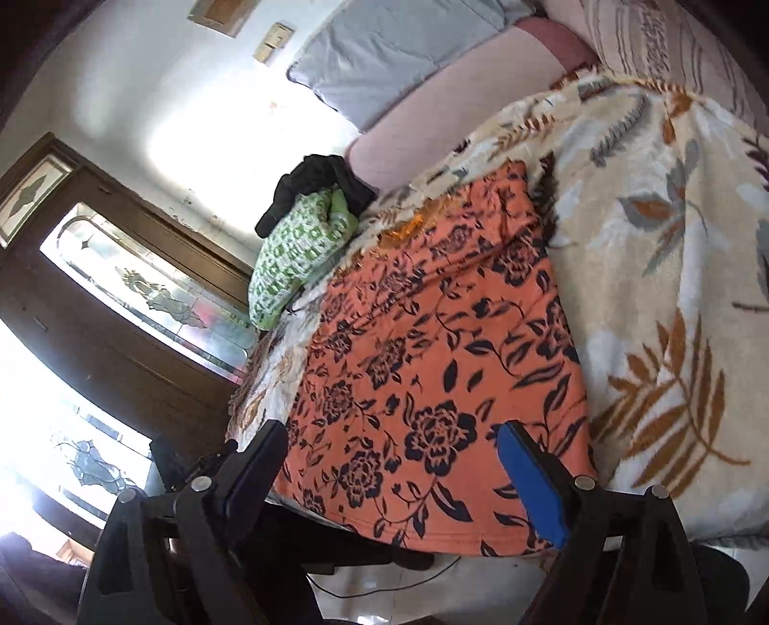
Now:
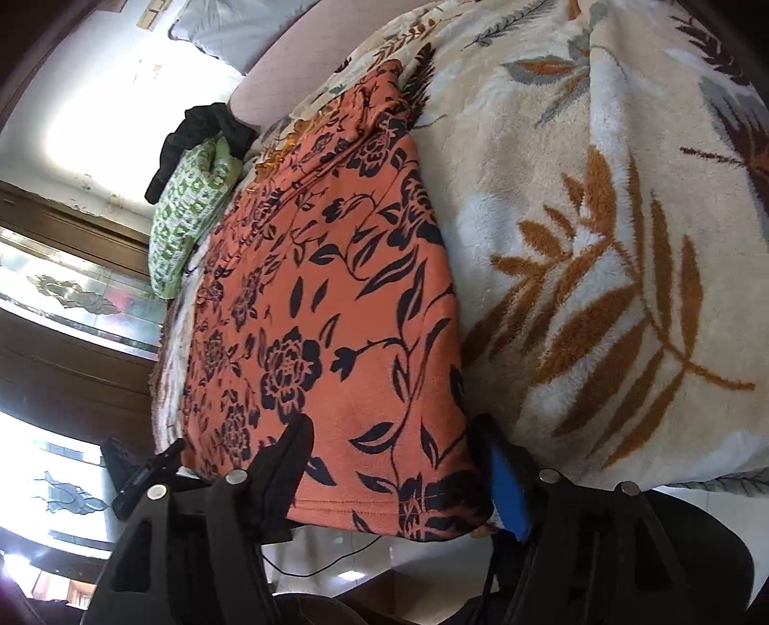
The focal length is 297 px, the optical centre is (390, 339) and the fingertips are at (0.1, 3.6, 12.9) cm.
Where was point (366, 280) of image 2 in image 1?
[519, 377]
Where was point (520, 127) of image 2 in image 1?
[633, 274]
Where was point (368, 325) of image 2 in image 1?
[520, 411]
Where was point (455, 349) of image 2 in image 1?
[587, 437]
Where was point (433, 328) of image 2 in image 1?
[575, 422]
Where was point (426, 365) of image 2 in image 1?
[567, 446]
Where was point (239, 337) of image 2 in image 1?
[377, 394]
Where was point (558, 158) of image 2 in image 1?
[655, 308]
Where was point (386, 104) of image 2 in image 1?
[527, 219]
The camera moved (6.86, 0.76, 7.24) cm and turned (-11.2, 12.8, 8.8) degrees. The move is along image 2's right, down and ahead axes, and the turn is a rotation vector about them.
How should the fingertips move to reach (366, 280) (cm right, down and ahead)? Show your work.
In image 1: (519, 377)
Lens distortion: too large to triangulate
Depth by eye ≈ 17.5 cm
Right of the camera = (x − centre x) × depth / focal length = (366 − 390) × 17.5 / 297 = -1.4 cm
Down from the camera = (y − centre y) × depth / focal length = (280 − 339) × 17.5 / 297 = -3.5 cm
Offset = (right, down, depth) − fingertips = (-1.4, -3.5, 17.5) − (0.1, 3.6, 12.9) = (-1.5, -7.1, 4.6) cm
Would closing now pinch that exact spot? no
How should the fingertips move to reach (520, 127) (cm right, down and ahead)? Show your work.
In image 1: (633, 274)
Lens distortion: too large to triangulate
Depth by eye ≈ 13.2 cm
Right of the camera ≈ 7.9 cm
Down from the camera ≈ -12.8 cm
Offset = (right, down, depth) − fingertips = (7.9, -12.8, 13.2) − (0.1, 3.6, 12.9) = (7.8, -16.4, 0.3) cm
Would closing now pinch that exact spot? no
